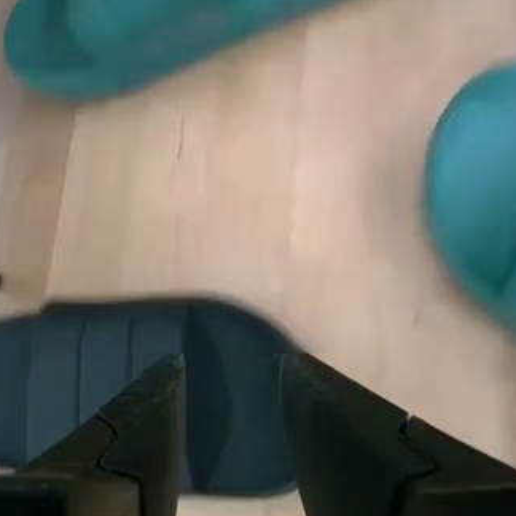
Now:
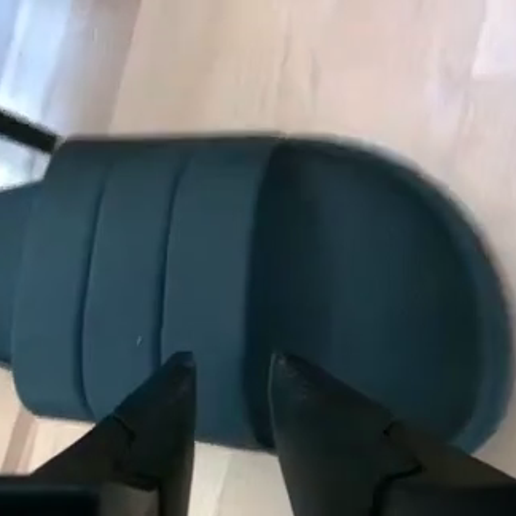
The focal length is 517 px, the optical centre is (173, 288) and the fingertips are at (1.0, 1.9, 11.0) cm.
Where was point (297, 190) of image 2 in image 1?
[204, 338]
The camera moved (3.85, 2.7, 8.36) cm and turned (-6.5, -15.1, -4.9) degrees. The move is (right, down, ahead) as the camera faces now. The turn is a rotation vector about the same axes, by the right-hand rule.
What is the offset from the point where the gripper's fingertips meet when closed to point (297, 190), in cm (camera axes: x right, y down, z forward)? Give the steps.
Same point in image 1: (204, 338)
Lens distortion: small
Corrected for the turn = (204, 338) rotated by (6.5, 15.1, 4.9) degrees = (344, 289)
Disparity in y = 289 - 190 = 99 px
Pixels from centre = 289 - 288 = 1 px
Depth = (focal length * move down - pixels from centre * move ahead) / disparity = (517 * 2.7 - 1 * 8.36) / 99 = (1395.9 - 8.36) / 99 = 1387.54 / 99 = 14.0 cm
Right of the camera = (x - centre x) * depth / focal length = (297 - 173) * 14.0 / 517 = 3.4 cm
Down from the camera = (y - centre y) * depth / focal length = (190 - 288) * 14.0 / 517 = -2.7 cm
From the fingertips = (right, down, depth) - fingertips = (3.4, -2.7, 14.0) - (1.0, 1.9, 11.0) = (2.4, -4.6, 3.0) cm
Would closing now pinch that exact spot? no
